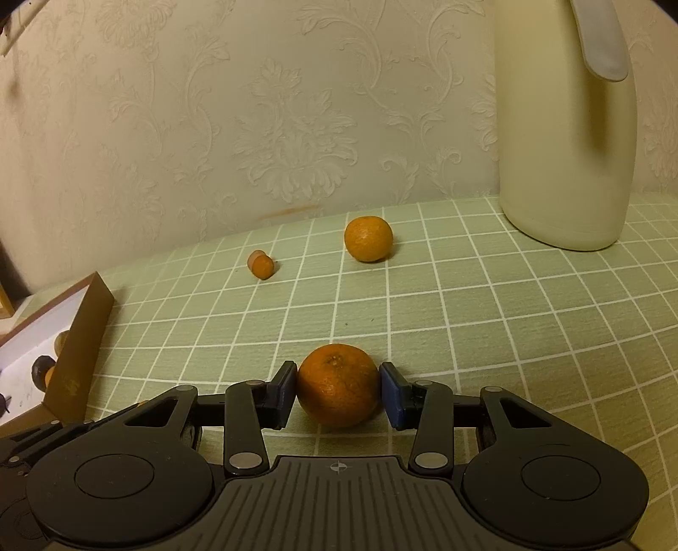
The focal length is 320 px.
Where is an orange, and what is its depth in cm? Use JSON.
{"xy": [337, 377], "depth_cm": 12.1}
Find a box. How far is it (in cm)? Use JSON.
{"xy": [81, 310], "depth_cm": 24.4}
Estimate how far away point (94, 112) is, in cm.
27.4
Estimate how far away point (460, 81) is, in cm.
25.1
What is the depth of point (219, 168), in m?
0.335
